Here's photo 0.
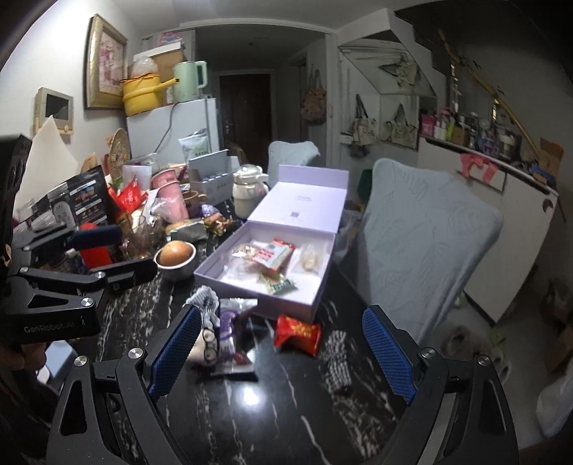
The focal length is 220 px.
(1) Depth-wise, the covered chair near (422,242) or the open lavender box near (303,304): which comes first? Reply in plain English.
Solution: Between the open lavender box near (303,304) and the covered chair near (422,242), the nearer to the camera turns out to be the open lavender box.
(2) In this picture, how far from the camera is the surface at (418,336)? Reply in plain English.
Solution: The surface at (418,336) has a depth from the camera of 0.458 metres.
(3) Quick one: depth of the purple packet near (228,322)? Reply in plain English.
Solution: Measured from the camera, the purple packet near (228,322) is 0.292 metres away.
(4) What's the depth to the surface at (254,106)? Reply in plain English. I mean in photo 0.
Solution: Measured from the camera, the surface at (254,106) is 3.357 metres away.
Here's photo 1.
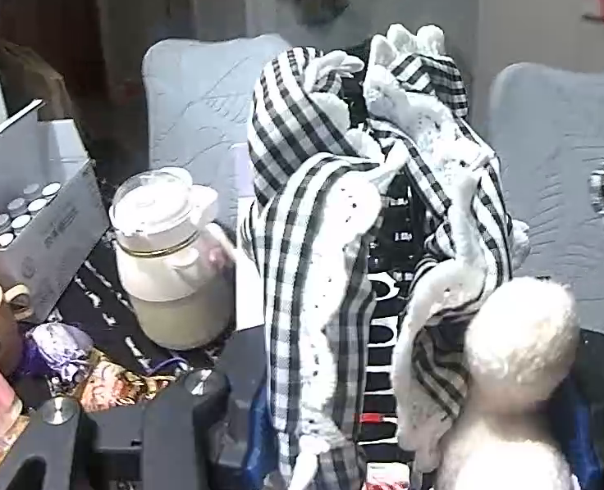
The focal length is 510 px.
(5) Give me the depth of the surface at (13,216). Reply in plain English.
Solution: The distance from the camera to the surface at (13,216) is 0.536 metres.
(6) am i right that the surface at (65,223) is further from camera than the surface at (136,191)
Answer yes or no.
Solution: Yes.
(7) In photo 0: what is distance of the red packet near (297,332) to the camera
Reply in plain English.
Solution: The distance between the lens and the red packet near (297,332) is 0.301 metres.
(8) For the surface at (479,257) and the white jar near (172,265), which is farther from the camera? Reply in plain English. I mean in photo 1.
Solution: Ranking the surface at (479,257) and the white jar near (172,265) by depth, the farther comes out as the white jar near (172,265).
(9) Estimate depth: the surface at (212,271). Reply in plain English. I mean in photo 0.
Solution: The surface at (212,271) lies at roughly 0.433 metres from the camera.
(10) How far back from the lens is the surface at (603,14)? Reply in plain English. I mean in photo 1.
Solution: Seen from the camera, the surface at (603,14) lies at a depth of 1.126 metres.
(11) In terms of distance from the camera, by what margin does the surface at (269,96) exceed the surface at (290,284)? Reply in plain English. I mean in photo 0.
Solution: Along the depth axis, the surface at (269,96) lies beyond the surface at (290,284) by 2.908 metres.
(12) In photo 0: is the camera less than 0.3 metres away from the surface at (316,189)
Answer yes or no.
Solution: No.
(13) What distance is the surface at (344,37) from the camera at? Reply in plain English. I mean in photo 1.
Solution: Seen from the camera, the surface at (344,37) lies at a depth of 2.108 metres.
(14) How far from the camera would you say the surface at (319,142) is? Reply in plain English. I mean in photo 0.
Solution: The camera depth at the surface at (319,142) is 2.236 metres.
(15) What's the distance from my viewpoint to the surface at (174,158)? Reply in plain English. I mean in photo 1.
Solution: The range from the camera to the surface at (174,158) is 0.782 metres.
